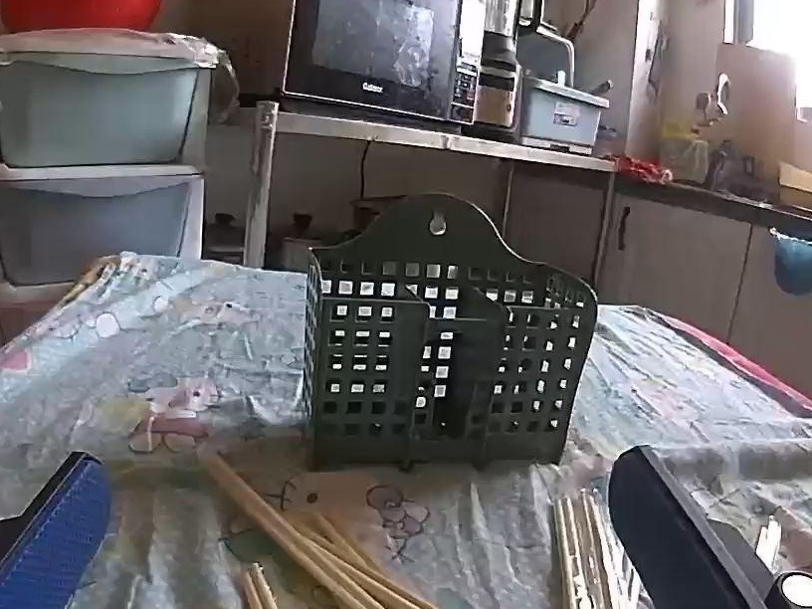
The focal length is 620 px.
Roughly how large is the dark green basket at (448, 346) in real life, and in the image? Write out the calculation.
Actual span ≈ 17.3 cm
Edge pixels: (448, 196), (454, 460)
Span in the image = √((454 − 448)² + (460 − 196)²) = 264 px
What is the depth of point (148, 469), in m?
0.326
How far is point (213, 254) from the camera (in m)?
1.129
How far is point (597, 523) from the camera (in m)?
0.309
